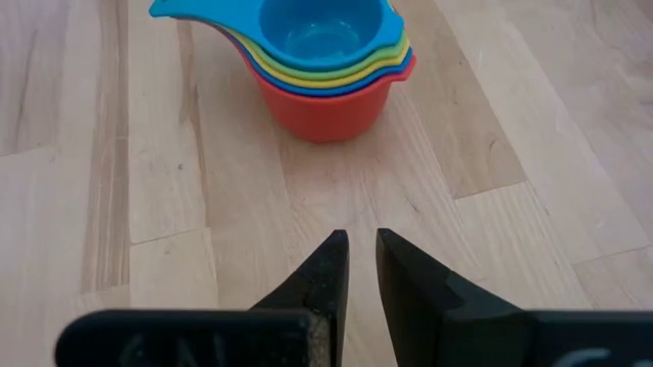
- left or right from the jaws to the red cup: left
- forward distance from the gripper tips along the approach axis to the red cup (millimetres): 79
- in-hand camera vertical offset from the gripper axis to the red cup (millimetres): 27 up
